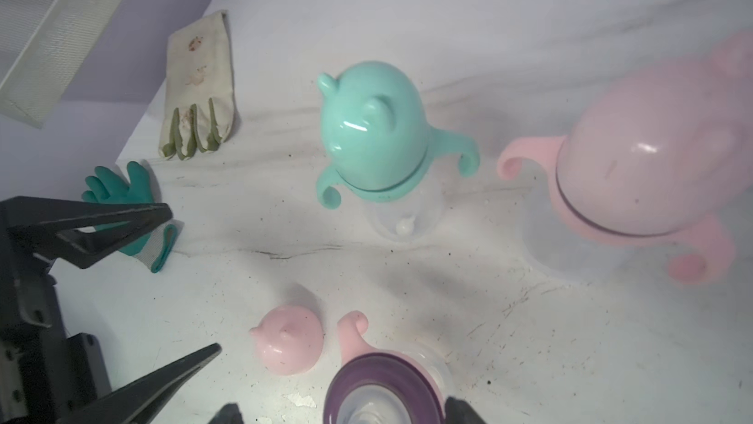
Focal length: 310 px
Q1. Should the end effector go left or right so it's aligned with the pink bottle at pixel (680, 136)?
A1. Right, no doubt.

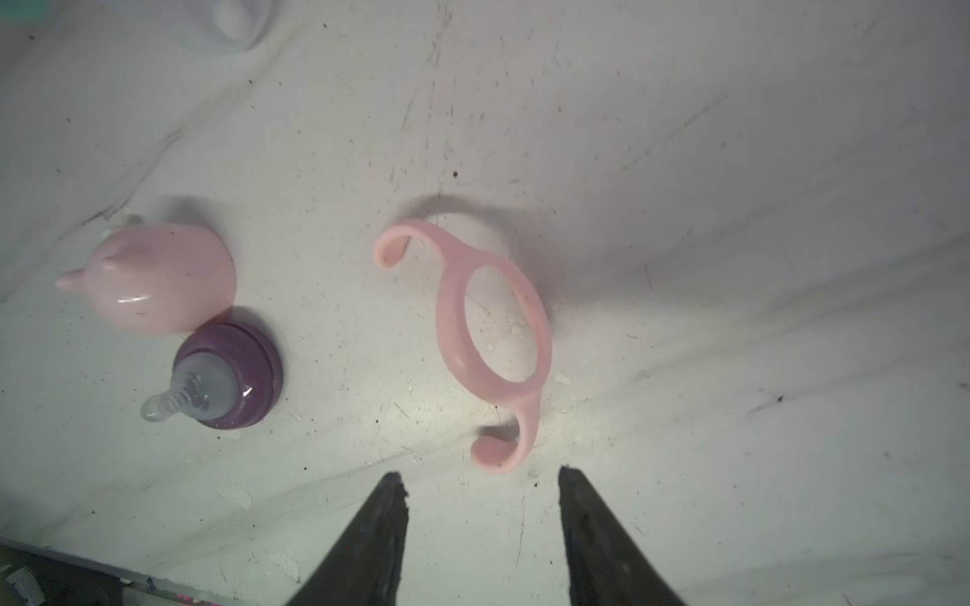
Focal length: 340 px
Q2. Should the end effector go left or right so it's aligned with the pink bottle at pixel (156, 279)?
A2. Left, no doubt.

